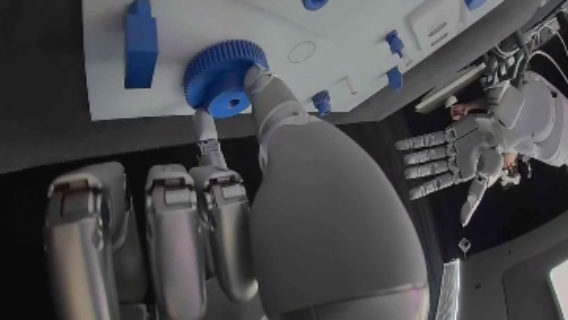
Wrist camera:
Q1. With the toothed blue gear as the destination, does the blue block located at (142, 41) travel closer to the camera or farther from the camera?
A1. farther

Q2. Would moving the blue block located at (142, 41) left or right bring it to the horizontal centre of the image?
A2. right

